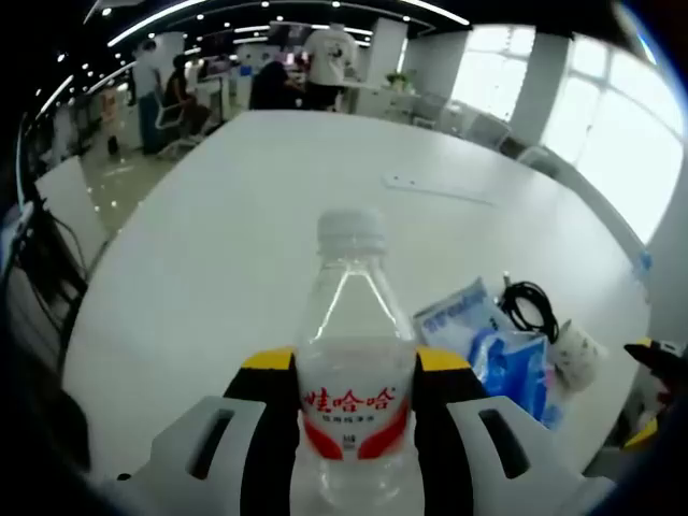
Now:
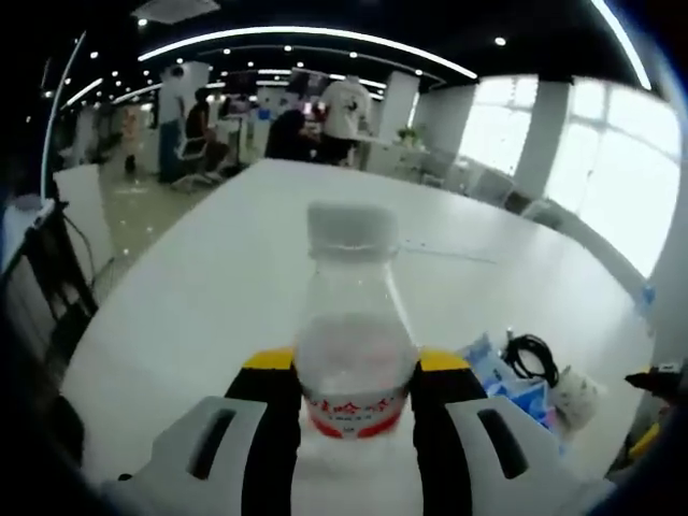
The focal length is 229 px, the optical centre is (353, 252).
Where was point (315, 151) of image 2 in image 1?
[301, 99]
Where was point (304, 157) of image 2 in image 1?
[289, 105]
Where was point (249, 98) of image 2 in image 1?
[229, 57]
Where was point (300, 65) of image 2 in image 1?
[279, 18]
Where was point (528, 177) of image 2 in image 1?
[524, 125]
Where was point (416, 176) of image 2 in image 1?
[407, 119]
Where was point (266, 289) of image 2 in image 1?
[248, 241]
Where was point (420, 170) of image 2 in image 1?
[411, 113]
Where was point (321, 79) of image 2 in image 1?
[303, 29]
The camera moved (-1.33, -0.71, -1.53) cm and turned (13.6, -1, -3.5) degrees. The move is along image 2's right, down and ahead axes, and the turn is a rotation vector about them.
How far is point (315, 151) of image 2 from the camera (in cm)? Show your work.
Same point in image 1: (301, 99)
Lens distortion: too large to triangulate
Estimated depth ~ 221.9 cm
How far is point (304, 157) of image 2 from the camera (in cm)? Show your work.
Same point in image 1: (289, 105)
Lens distortion: too large to triangulate
Estimated depth ~ 214.5 cm
